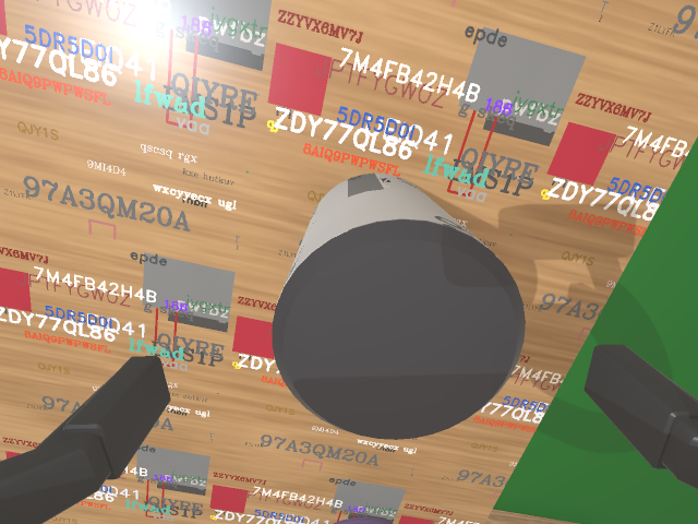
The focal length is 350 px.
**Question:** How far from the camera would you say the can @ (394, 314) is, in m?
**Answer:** 0.096 m

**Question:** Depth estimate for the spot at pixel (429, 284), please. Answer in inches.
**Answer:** 3.7 in

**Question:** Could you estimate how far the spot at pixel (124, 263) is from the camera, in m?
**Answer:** 0.208 m

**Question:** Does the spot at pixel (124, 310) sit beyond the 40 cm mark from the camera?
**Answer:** no

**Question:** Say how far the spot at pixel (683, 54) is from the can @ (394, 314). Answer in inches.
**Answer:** 8.0 in

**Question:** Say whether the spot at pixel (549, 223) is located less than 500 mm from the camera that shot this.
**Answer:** yes

